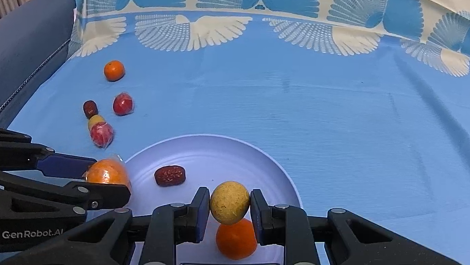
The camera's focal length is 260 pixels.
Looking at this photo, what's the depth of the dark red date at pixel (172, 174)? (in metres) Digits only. 0.258
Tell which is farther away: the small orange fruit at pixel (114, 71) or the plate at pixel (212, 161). small orange fruit
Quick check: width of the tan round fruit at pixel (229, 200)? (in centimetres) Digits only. 2.4
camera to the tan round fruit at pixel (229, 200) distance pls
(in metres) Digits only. 0.133
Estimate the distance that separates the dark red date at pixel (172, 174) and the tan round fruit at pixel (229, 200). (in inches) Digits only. 5.4
